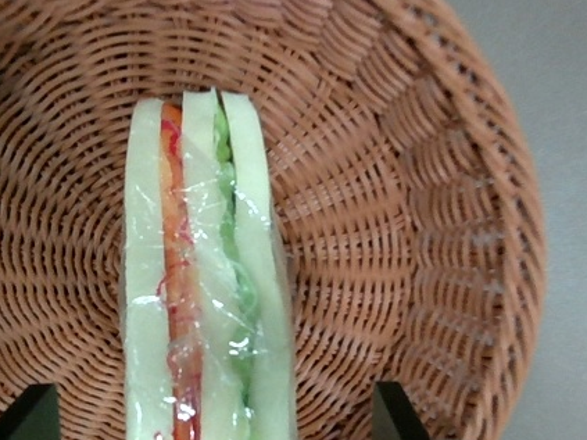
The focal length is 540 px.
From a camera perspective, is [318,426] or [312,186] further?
[318,426]

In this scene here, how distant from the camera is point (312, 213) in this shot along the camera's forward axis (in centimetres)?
23.3

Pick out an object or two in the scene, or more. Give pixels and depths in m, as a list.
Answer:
- sandwich (206,340): 0.154 m

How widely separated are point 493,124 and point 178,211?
0.113 metres

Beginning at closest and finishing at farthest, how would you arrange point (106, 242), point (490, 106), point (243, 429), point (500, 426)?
point (243, 429) < point (490, 106) < point (500, 426) < point (106, 242)

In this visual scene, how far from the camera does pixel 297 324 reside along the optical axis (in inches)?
9.62

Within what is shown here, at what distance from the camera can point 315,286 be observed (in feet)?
0.792

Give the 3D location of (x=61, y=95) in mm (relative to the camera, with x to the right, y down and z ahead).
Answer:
(-100, -54, 230)

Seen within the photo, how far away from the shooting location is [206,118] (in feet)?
0.626

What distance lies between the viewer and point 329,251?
23.7cm

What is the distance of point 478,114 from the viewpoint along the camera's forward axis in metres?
0.185

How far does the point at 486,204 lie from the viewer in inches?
7.77

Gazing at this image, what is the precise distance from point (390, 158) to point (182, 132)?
3.68 inches

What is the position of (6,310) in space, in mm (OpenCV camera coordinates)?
(-135, 42, 249)

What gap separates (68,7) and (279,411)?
176mm

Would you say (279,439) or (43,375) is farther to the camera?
(43,375)

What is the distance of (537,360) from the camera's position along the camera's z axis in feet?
0.866

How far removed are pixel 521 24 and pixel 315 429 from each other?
0.680ft
